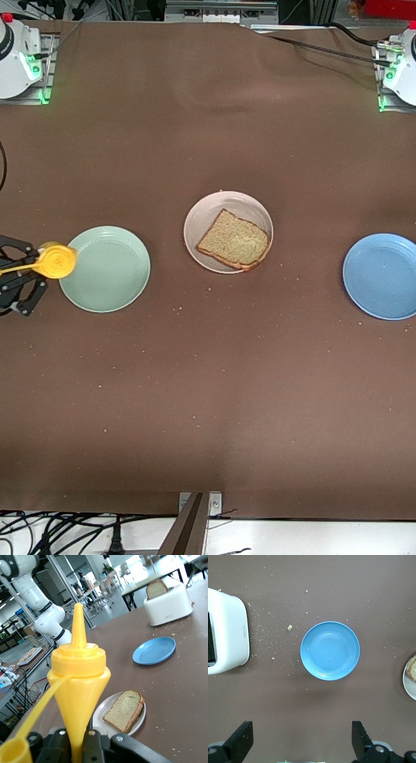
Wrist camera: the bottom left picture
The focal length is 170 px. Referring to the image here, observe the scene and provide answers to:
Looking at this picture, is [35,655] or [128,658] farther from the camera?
[35,655]

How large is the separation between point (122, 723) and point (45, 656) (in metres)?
1.542

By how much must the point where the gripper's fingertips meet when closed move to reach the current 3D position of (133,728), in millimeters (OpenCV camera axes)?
(109, 149, 348)

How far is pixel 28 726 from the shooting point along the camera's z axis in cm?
8.2

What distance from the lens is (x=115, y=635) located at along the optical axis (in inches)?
48.88

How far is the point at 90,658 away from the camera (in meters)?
0.108

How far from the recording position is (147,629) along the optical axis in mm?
1043

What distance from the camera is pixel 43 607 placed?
957 mm

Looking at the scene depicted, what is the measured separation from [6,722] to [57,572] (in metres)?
1.422

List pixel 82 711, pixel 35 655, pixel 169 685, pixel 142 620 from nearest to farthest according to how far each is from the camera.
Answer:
pixel 82 711, pixel 169 685, pixel 142 620, pixel 35 655

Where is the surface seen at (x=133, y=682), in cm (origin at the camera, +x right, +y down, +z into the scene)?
(12.0, 9.8, 70.2)

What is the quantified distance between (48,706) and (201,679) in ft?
2.331

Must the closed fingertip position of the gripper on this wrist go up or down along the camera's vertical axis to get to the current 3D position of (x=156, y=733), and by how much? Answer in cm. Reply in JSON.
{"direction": "down", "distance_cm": 14.8}

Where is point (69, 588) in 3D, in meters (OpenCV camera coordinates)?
(-0.316, -0.646, 1.517)

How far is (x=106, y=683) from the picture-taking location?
0.386 ft

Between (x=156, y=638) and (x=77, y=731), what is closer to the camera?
(x=77, y=731)

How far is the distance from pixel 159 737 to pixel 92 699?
1.396ft

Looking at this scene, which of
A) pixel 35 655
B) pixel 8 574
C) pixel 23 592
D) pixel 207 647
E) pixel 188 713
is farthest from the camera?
pixel 35 655

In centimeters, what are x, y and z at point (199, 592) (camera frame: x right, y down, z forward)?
(62.0, -43.6, 112.5)

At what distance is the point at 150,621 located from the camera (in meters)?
1.008

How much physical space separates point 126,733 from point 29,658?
166.3 cm

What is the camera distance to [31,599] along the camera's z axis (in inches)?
35.43

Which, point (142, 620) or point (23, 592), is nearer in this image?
point (23, 592)

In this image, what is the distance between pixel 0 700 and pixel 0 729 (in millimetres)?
259

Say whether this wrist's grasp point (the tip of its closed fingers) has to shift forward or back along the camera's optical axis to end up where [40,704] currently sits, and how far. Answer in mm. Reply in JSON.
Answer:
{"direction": "back", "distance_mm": 72}

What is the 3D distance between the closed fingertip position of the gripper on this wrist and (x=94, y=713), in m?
0.480

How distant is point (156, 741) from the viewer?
456mm
